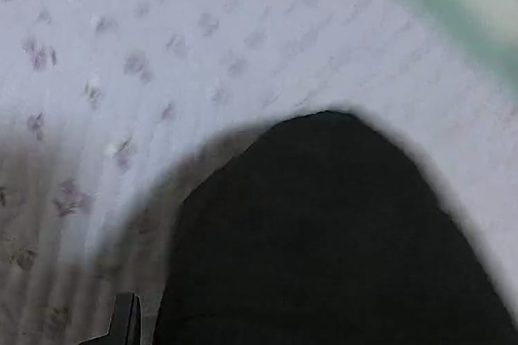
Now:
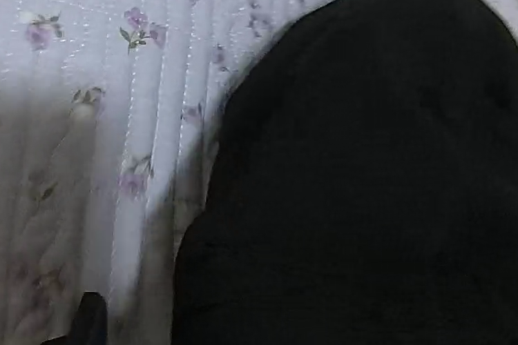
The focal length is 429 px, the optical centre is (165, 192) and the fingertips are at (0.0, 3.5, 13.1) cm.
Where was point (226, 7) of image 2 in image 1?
[155, 172]
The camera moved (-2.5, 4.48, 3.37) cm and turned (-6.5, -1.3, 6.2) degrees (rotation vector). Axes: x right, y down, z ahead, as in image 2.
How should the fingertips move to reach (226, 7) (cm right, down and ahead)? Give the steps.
In image 1: (155, 172)
Lens distortion: too large to triangulate
Depth by eye ≈ 16.3 cm
Right of the camera ≈ 2.5 cm
Down from the camera ≈ -7.6 cm
Offset = (right, down, depth) - fingertips = (2.5, -7.6, 16.3) - (0.0, 3.5, 13.1) = (2.5, -11.1, 3.2) cm
Would the fingertips close on that exact spot? no
